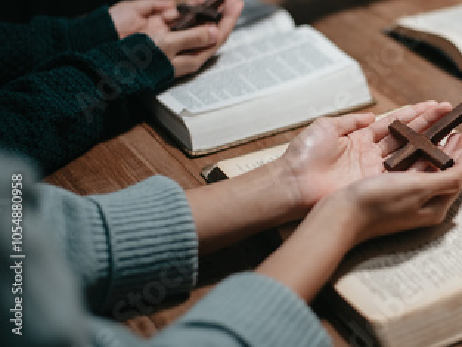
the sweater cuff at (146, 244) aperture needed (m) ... 0.091
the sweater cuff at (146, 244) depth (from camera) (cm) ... 72.7
